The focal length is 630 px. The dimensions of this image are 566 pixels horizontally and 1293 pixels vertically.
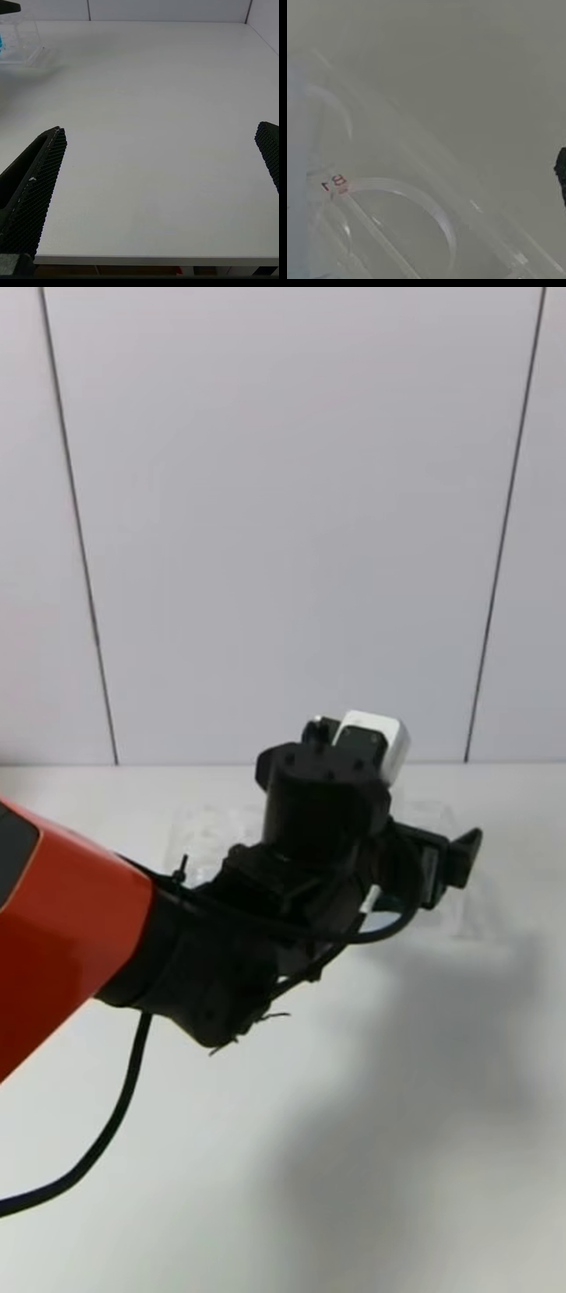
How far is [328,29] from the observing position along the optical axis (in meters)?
0.286

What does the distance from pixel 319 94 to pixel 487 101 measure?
2.83 inches

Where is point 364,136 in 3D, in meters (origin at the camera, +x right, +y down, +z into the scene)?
(-0.025, -0.001, 0.250)

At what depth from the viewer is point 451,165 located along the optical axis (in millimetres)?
252

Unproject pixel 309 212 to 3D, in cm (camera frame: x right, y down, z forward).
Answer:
(-4.1, 2.6, 21.9)

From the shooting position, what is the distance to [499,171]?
257mm

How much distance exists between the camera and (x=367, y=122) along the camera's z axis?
255 millimetres

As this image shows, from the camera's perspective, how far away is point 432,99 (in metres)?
0.274

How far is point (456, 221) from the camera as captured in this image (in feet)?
0.772

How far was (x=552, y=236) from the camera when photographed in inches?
9.59

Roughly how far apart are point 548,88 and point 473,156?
0.058 m

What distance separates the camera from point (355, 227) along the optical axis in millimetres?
221

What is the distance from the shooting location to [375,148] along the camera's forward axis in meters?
0.248

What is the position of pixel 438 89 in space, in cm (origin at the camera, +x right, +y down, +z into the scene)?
(0.4, -2.1, 27.8)
